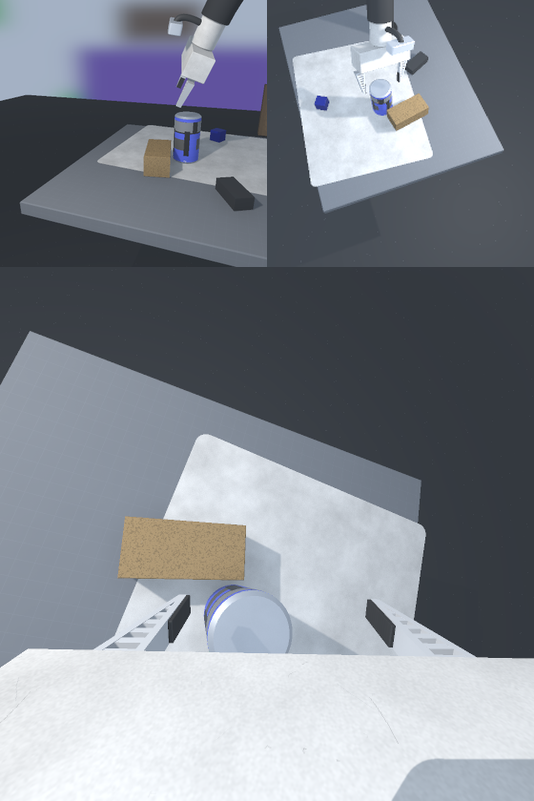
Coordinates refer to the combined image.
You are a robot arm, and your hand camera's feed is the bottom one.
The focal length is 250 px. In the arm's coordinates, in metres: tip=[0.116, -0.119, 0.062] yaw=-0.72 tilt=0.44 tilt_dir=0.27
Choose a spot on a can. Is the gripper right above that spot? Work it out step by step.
Can: pixel (246, 622)
Where the gripper would land: (260, 599)
Offset right in the image ~ -0.010 m
Offset up in the image ~ -0.016 m
Image right, in the arm's axes = (cos(yaw), sin(yaw)) = (cos(-0.72), sin(-0.72)) = (0.752, -0.659)
Image up, in the arm's axes = (-sin(yaw), cos(yaw)) = (0.659, 0.752)
Move = offset right * image right + offset up * image up = -0.010 * (0.752, -0.659) + (-0.016) * (0.659, 0.752) = (-0.018, -0.005) m
New position = tip + move = (0.116, -0.119) + (-0.018, -0.005) = (0.098, -0.124) m
Distance to move = sqrt((-0.018)**2 + (-0.005)**2) = 0.019 m
Lined up (within 0.02 m)? 0.019 < 0.02, so yes
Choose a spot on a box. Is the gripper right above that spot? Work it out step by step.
Box: pixel (181, 550)
Where the gripper would land: (260, 599)
Offset right in the image ~ -0.065 m
Offset up in the image ~ 0.041 m
Image right, in the arm's axes = (cos(yaw), sin(yaw)) = (cos(-0.72), sin(-0.72)) = (0.752, -0.659)
Image up, in the arm's axes = (-sin(yaw), cos(yaw)) = (0.659, 0.752)
Move = offset right * image right + offset up * image up = -0.065 * (0.752, -0.659) + 0.041 * (0.659, 0.752) = (-0.022, 0.074) m
New position = tip + move = (0.116, -0.119) + (-0.022, 0.074) = (0.094, -0.045) m
Distance to move = sqrt((-0.022)**2 + 0.074**2) = 0.077 m
Lined up (within 0.02 m)? 0.077 >= 0.02, so no
